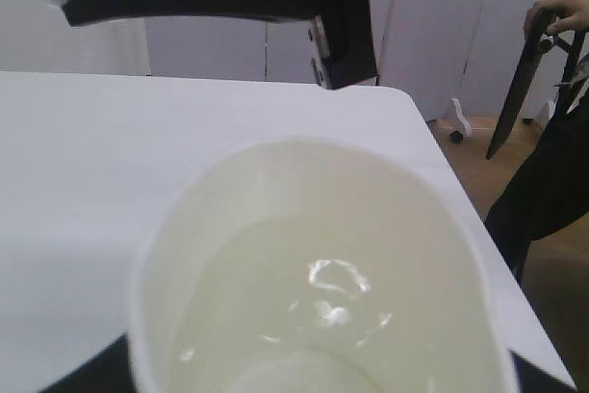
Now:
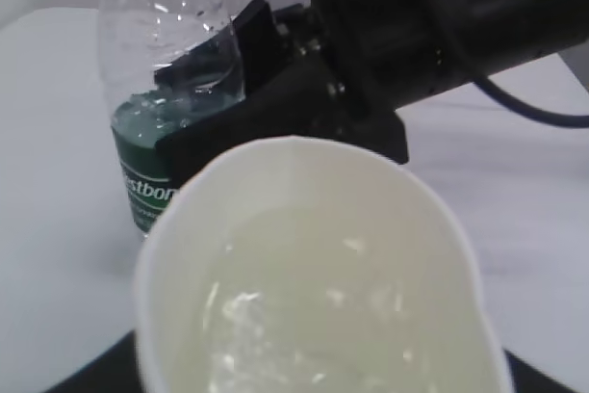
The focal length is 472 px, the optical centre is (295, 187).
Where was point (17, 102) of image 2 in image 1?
out of view
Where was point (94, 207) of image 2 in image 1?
out of view
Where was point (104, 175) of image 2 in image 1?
out of view
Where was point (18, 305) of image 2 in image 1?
out of view
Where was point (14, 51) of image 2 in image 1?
out of view
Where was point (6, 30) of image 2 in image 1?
out of view
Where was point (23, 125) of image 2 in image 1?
out of view
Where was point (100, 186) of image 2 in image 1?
out of view
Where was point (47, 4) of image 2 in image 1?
out of view
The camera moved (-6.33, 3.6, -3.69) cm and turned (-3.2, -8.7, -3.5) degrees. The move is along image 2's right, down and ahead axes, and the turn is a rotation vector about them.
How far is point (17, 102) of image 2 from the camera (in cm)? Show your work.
Same point in image 1: out of view, so can't triangulate
Depth by eye ≈ 36.9 cm
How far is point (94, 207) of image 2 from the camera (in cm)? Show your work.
Same point in image 1: out of view, so can't triangulate
Depth by eye ≈ 27.3 cm
